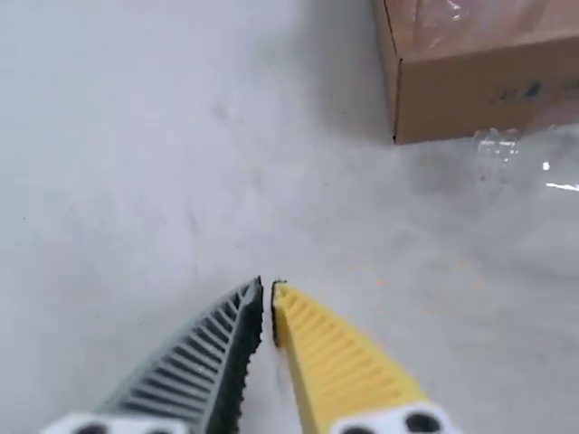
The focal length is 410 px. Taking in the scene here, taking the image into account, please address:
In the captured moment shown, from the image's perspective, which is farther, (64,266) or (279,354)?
(64,266)

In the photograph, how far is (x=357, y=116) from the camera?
0.640 ft

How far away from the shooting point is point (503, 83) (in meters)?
0.151

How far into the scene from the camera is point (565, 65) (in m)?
0.144

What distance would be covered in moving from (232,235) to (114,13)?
0.609 ft

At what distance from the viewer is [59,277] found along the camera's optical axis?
19.5 cm

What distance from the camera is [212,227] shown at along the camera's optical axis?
0.618ft

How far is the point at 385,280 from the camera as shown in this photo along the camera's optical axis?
16.4cm

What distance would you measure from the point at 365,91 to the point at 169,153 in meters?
0.103

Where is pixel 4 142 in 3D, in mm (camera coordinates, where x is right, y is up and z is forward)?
(-168, 44, 239)

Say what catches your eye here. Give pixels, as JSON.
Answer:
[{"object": "clear bottle", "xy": [516, 154]}]

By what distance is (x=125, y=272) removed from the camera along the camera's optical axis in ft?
0.619

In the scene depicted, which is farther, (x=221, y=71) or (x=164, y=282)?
(x=221, y=71)

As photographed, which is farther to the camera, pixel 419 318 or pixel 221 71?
pixel 221 71

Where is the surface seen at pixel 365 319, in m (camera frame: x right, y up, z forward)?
(0.029, -0.040, 0.160)

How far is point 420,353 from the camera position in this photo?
152 millimetres

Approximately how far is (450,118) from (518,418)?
0.114 metres

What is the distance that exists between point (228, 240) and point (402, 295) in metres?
0.078
